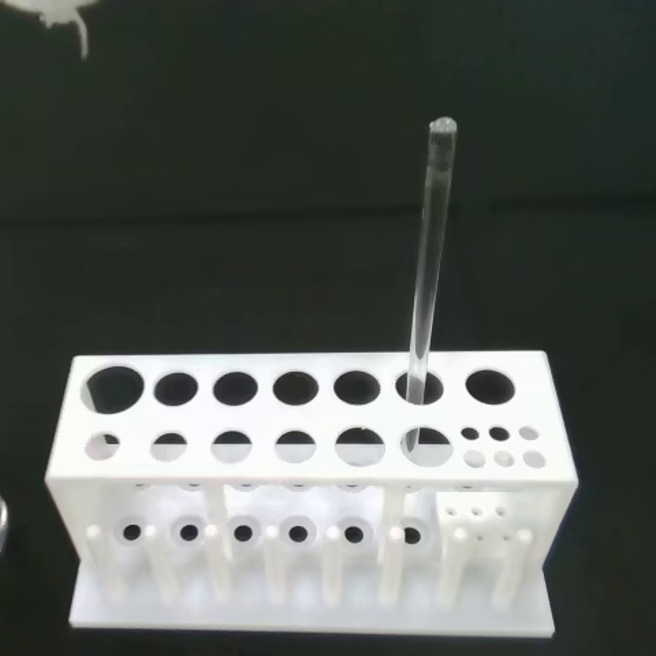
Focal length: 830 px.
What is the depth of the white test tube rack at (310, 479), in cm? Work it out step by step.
Real span ≈ 22.7 cm
Edge pixels: (51, 494), (574, 494)
Span in the image = 574 − 51 = 523 px
Depth = focal length × real span / span in the image = 830 × 22.7 / 523 = 36.0 cm
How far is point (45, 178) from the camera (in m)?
0.659
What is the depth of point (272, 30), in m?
0.777
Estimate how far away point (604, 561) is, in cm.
41.4
